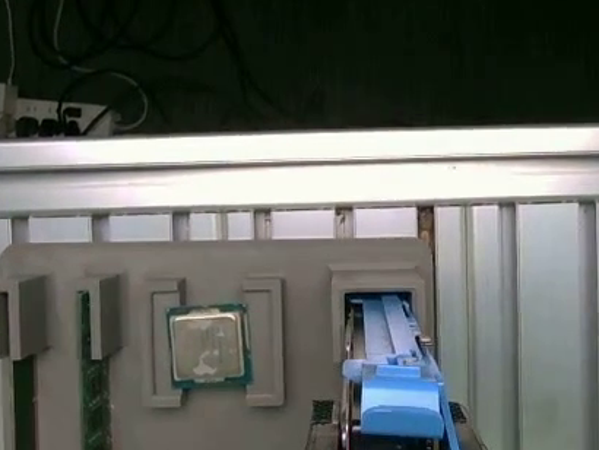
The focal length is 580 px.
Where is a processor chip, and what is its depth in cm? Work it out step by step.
Position in the image: (205, 333)
Edge pixels: (205, 306), (211, 384)
Apparent span = sqrt((211 - 205)**2 + (384 - 306)**2) = 78 px
Real span ~ 3.6 cm
Distance = focal length * real span / apparent span = 580 * 3.6 / 78 = 26.8 cm
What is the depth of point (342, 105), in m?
1.11
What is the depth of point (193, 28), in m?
1.10
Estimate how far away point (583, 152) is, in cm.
28.3
